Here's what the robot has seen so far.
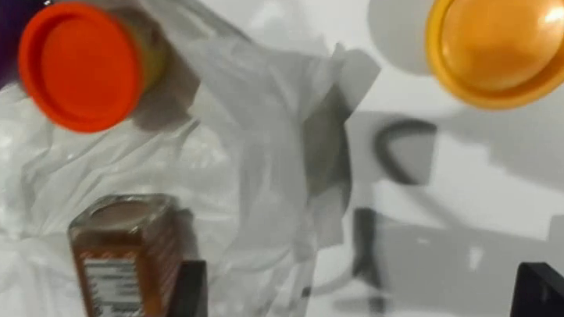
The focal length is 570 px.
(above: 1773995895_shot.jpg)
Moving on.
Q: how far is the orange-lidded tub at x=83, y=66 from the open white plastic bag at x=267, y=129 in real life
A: Just about 3.1 inches.
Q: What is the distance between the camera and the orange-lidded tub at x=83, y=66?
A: Estimated at 9.1 inches.
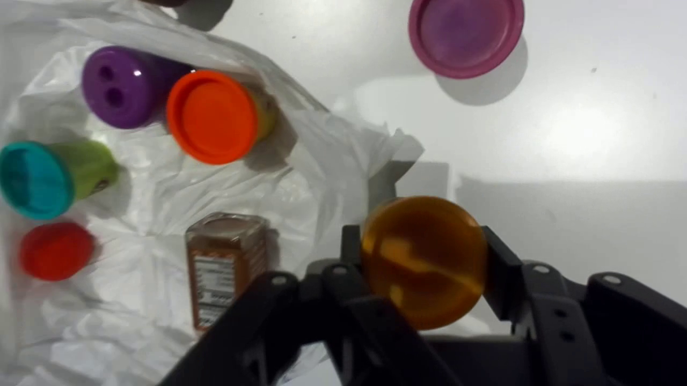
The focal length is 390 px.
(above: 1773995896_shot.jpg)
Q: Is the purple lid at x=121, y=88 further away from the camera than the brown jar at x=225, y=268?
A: no
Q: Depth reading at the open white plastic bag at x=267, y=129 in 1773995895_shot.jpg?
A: About 8.9 inches from the camera.
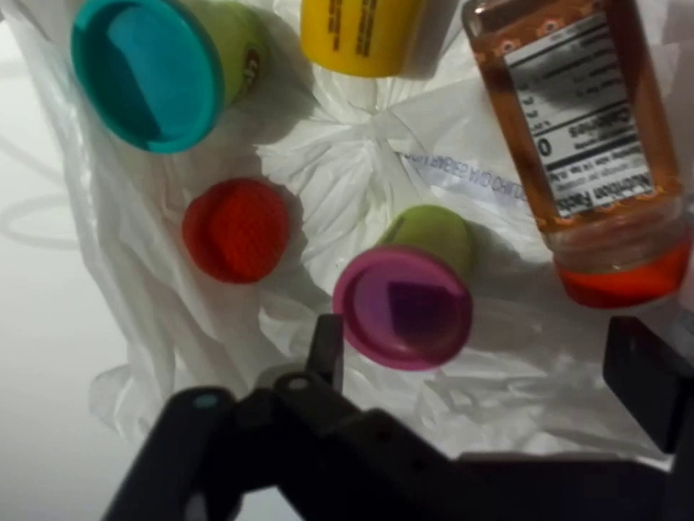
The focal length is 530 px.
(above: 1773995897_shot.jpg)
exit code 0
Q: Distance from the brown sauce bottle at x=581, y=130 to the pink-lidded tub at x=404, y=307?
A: ~3.0 inches
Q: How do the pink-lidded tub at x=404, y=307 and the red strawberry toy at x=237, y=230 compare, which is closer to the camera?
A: the pink-lidded tub
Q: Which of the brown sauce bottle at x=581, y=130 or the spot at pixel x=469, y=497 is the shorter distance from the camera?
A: Closer: the spot at pixel x=469, y=497
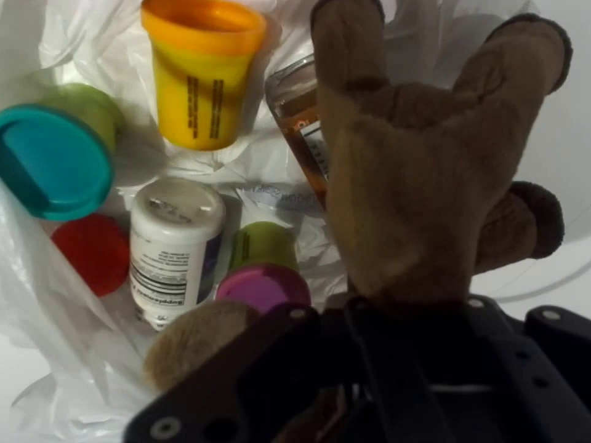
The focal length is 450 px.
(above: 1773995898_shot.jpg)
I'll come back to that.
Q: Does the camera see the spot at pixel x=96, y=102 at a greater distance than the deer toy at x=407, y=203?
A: yes
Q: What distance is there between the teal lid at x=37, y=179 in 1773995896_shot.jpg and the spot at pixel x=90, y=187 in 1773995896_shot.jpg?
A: Around 1.2 inches, point to point.
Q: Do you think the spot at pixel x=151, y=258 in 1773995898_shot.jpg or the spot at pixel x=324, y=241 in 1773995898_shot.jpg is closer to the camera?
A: It's the spot at pixel x=151, y=258 in 1773995898_shot.jpg.
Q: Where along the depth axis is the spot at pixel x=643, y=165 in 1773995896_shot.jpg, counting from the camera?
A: I'd say 9.1 inches.
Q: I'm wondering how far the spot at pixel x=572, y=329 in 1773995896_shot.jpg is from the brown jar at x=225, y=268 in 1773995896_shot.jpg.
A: It comes to 8.2 inches.
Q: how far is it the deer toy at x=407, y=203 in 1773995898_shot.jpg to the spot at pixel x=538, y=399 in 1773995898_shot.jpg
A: roughly 2.1 inches
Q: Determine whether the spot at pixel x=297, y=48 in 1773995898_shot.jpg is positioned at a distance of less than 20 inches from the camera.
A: yes
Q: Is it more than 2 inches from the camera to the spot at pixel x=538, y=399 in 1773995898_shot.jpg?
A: yes
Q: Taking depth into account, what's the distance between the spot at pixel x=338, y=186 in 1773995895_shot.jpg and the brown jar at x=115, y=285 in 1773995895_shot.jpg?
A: My estimate is 4.7 inches.
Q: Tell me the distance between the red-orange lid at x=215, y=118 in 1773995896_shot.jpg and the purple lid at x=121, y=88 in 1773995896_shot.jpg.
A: My estimate is 2.1 inches.
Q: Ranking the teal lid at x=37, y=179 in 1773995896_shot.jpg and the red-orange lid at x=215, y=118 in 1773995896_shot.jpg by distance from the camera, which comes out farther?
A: My answer is the teal lid.
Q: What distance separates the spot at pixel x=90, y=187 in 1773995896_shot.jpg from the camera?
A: I'd estimate 10.7 inches.
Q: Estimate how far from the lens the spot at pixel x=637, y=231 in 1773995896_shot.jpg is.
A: About 9.5 inches.
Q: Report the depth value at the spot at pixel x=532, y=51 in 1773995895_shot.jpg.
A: Roughly 7.9 inches from the viewpoint.
